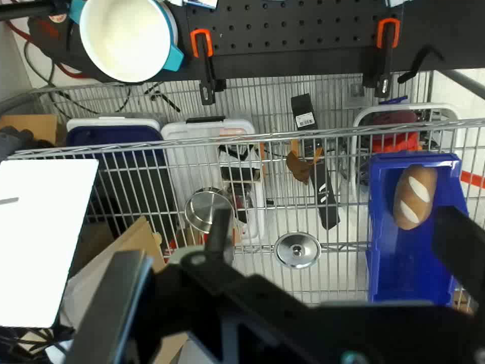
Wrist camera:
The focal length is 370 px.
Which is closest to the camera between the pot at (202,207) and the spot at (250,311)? the spot at (250,311)
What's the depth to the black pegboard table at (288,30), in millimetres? approximately 535 mm
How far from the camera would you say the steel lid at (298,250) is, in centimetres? approximately 74.4 cm
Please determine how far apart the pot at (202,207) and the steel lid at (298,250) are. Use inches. approximately 8.3 in
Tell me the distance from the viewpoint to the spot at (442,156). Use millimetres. approximately 565 mm
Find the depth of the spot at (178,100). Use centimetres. approximately 141.5 cm
